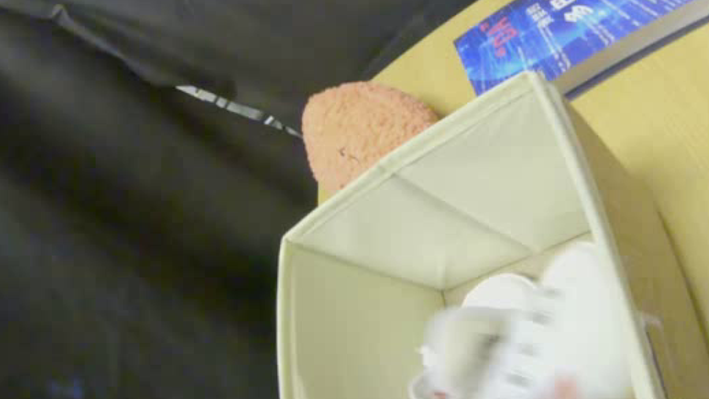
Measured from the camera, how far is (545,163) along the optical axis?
0.226m

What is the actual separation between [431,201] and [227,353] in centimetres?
44.1

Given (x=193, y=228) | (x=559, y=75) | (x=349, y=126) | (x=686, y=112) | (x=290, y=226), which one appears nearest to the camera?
(x=686, y=112)

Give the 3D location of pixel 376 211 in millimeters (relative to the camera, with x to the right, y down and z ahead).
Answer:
(13, 8, 276)

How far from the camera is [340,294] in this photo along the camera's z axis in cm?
31.5

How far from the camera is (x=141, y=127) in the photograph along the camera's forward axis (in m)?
0.662

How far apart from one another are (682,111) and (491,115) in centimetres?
21.2

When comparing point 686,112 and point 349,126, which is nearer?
point 686,112

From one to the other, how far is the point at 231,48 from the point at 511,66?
498 millimetres

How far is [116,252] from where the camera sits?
546 millimetres

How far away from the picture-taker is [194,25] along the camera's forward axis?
2.179 ft

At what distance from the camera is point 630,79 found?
0.331m

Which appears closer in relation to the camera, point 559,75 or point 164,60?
point 559,75

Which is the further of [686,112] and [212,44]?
[212,44]

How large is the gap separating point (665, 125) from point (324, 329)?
0.317 m

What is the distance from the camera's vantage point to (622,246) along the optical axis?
134mm

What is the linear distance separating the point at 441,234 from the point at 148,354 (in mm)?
425

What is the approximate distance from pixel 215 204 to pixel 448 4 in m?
0.516

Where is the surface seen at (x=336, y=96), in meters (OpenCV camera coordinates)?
(-0.025, -0.128, 0.481)

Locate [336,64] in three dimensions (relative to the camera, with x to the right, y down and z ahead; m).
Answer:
(-0.044, -0.267, 0.755)

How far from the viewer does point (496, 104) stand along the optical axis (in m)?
0.194

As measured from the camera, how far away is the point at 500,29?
443mm

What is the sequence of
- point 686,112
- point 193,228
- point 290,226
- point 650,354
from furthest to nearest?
point 290,226, point 193,228, point 686,112, point 650,354
